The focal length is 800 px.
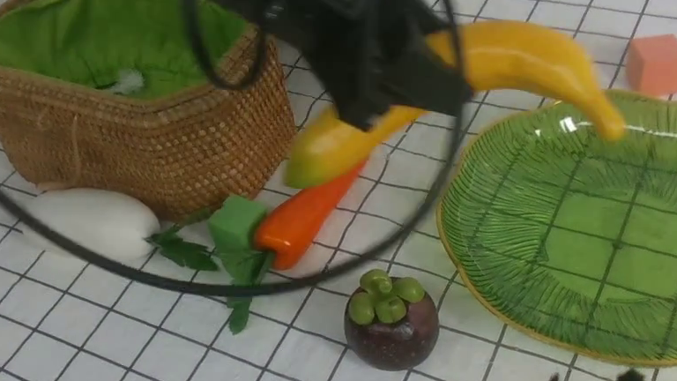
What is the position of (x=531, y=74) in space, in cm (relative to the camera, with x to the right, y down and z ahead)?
(10.2, -6.1, 44.0)

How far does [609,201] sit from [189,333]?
1.107 ft

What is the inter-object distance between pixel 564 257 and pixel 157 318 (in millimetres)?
311

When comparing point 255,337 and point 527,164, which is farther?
point 527,164

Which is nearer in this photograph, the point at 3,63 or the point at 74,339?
the point at 74,339

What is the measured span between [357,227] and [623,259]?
0.198 m

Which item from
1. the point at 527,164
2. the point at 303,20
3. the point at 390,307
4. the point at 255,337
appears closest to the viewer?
the point at 303,20

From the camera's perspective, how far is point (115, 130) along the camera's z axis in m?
0.610

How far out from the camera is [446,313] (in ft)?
1.897

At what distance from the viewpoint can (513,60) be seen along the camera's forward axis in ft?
1.428

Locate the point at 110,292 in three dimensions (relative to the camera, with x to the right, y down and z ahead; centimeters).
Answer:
(-18.5, 8.3, 63.6)

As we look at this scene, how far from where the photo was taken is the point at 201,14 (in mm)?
706

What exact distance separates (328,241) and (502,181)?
0.146 m

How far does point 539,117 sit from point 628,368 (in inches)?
8.58

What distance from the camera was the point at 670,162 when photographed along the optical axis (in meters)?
0.640

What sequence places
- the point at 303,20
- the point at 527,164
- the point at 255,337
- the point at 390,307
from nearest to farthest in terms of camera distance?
the point at 303,20 → the point at 390,307 → the point at 255,337 → the point at 527,164

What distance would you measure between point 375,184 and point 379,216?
3.7 cm

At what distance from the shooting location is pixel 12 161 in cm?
72.2

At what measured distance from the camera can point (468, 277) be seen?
1.851ft

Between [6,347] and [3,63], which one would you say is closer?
[6,347]

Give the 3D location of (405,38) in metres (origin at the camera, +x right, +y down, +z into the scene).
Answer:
(0.032, -0.073, 0.397)

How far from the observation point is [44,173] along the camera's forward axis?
709mm

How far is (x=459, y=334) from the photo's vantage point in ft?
1.853
